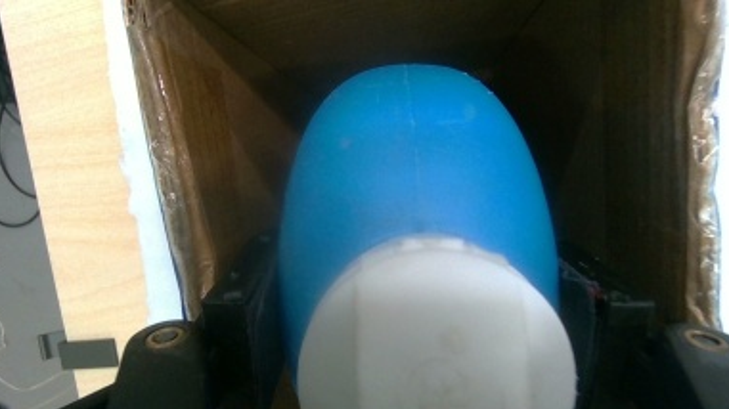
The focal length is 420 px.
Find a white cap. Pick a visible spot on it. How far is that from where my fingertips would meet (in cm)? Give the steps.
Where the fingertips would meet: at (401, 257), depth ~ 11.4 cm
White cap: at (437, 375), depth ~ 5.4 cm
Ahead = object depth - fingertip depth = 5.4 - 11.4 = -6.0 cm
Right of the fingertips ~ 0.0 cm
Down from the fingertips ~ 1.2 cm
Straight-line distance = sqrt(ahead**2 + right**2 + down**2) = sqrt((-6.0)**2 + 0.0**2 + 1.2**2) = 6.1 cm
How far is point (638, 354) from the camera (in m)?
0.068
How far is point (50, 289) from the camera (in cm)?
112.8
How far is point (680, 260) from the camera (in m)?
0.076
